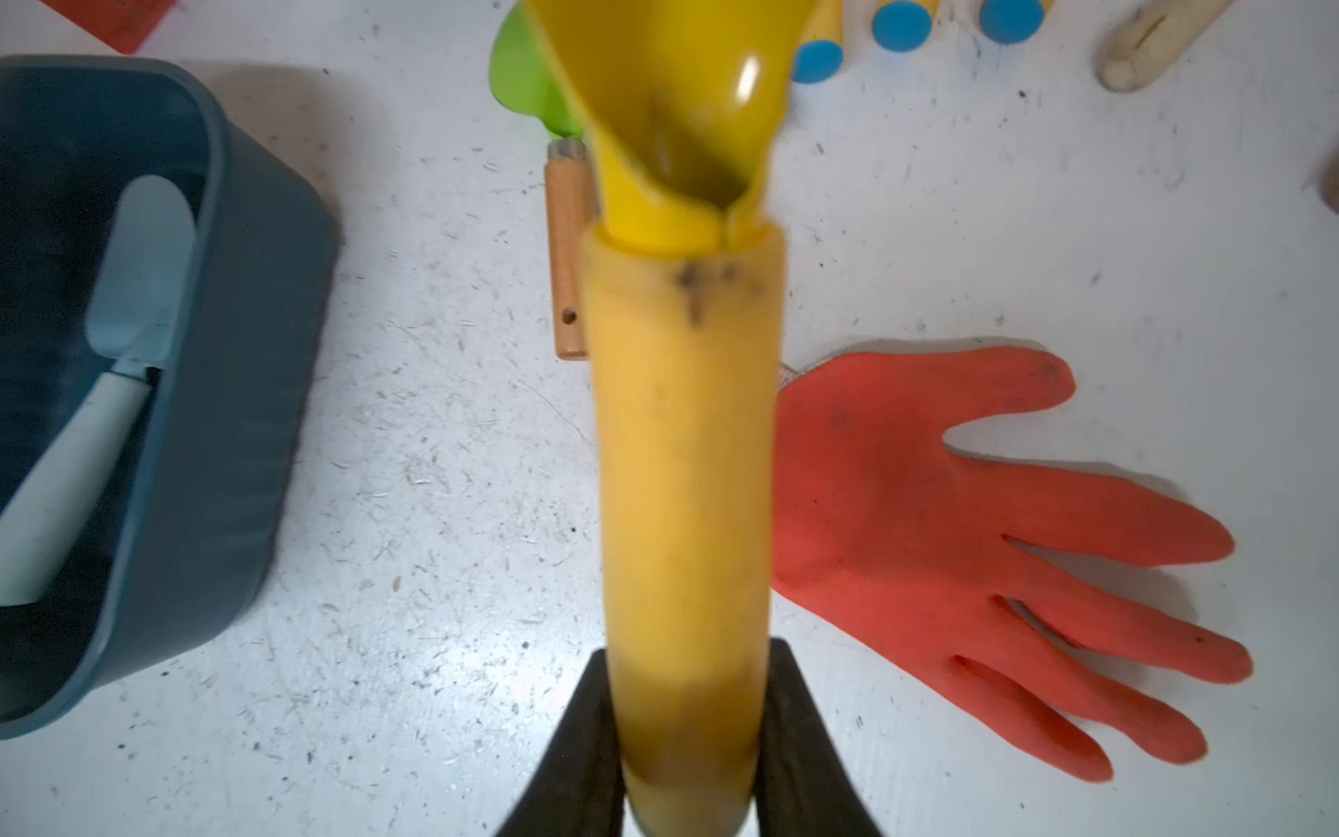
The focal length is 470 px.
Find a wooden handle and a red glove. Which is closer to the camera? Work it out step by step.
Wooden handle: pixel (569, 181), depth ≈ 20.0 cm
Red glove: pixel (899, 515), depth ≈ 17.8 cm
Depths: 17.8 < 20.0
Closer: red glove
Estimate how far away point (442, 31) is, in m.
0.251
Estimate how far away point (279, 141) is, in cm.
25.6
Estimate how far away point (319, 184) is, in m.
0.250
